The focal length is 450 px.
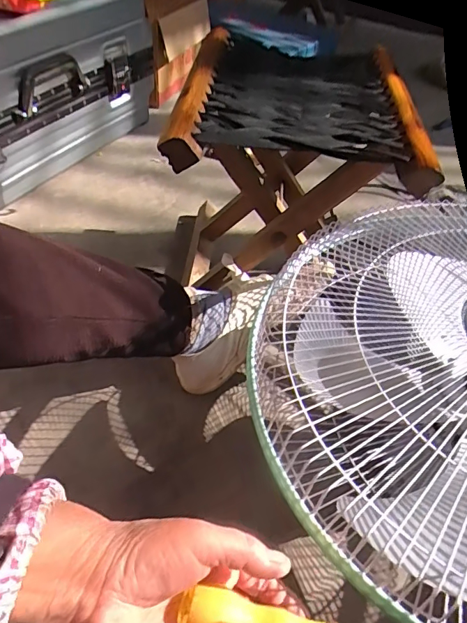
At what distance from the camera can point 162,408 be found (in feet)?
1.876

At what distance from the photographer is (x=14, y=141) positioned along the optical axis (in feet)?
2.586

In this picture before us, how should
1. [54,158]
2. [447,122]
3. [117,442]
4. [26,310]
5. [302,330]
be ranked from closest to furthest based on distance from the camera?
[26,310], [302,330], [117,442], [54,158], [447,122]

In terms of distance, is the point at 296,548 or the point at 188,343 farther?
the point at 188,343

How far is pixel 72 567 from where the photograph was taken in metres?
0.246

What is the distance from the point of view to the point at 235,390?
1.982ft

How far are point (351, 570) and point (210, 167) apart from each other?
33.04 inches

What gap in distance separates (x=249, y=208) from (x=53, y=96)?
423mm

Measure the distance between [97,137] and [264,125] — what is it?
0.658 metres

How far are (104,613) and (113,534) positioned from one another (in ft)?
0.124

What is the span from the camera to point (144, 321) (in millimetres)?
488

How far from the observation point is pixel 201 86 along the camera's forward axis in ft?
1.644

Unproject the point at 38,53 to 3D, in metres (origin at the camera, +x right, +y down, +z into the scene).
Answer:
(-0.326, -0.432, 0.759)

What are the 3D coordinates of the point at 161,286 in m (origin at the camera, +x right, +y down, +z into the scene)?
(-0.081, -0.029, 0.509)

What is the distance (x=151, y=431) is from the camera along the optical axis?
0.555 meters

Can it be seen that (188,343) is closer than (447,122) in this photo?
Yes

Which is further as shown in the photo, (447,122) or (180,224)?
(447,122)

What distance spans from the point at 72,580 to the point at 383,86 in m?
0.584

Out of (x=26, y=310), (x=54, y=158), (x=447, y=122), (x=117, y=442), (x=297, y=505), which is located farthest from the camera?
(x=447, y=122)

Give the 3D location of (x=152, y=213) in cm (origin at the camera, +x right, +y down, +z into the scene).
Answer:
(-15.6, -18.9, 87.3)

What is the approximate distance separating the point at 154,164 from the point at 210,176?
0.507ft

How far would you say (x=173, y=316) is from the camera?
51.6cm

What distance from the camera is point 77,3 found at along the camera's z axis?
2.726 ft
